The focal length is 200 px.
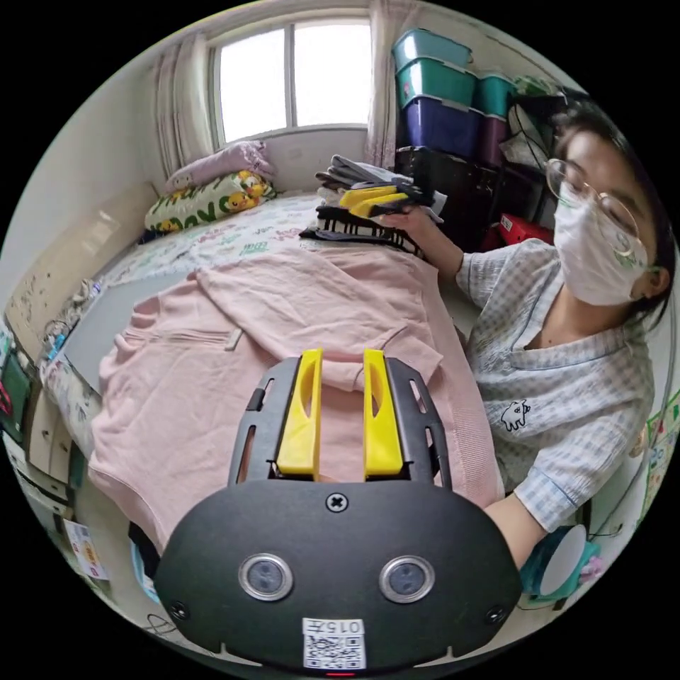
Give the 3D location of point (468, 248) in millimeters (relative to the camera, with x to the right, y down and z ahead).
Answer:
(1411, -1085, 1791)

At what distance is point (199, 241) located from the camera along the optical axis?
120.2 cm

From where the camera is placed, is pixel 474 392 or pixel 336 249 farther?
pixel 336 249

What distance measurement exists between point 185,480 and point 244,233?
57.35 inches

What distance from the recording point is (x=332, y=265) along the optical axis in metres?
0.66

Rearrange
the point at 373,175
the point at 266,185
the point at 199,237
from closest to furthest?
the point at 373,175, the point at 199,237, the point at 266,185

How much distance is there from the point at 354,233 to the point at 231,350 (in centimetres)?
84.6

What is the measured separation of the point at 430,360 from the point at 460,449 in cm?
20.5

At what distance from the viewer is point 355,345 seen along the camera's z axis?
0.48 meters

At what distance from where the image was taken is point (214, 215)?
64.68 inches

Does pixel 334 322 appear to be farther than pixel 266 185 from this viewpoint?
No

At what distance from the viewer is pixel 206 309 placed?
2.015 feet

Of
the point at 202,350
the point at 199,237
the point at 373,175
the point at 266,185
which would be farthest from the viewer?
the point at 266,185

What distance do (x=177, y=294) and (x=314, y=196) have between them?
202.1 cm

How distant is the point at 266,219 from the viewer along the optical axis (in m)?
1.38

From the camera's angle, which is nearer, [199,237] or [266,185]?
[199,237]

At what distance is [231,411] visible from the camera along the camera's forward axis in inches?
15.40

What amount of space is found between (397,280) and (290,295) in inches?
14.41

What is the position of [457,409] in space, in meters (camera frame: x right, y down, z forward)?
(0.252, 0.140, 0.379)

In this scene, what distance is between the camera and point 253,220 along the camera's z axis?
138.8cm

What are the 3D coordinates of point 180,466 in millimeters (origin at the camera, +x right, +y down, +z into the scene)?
(-356, 266, 301)

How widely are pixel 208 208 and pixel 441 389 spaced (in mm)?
2623

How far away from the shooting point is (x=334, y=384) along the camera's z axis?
40.7cm
